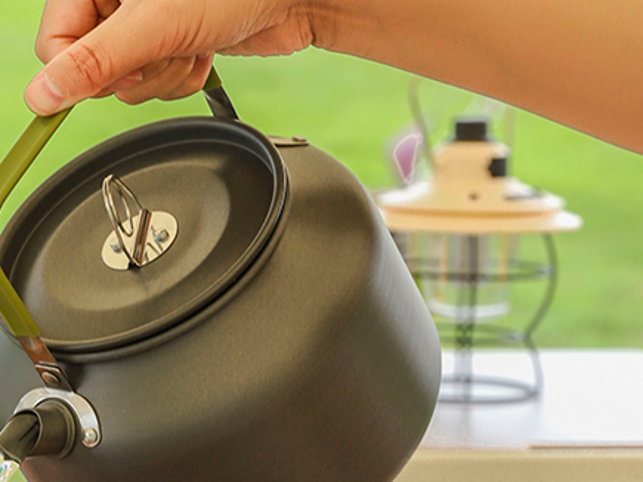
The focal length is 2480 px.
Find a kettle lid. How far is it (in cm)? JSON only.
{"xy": [144, 229], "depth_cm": 92.2}
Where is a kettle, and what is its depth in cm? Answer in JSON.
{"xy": [197, 346], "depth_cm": 88.6}
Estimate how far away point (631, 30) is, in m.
0.960
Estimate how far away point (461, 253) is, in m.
1.808
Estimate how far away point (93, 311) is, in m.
0.912
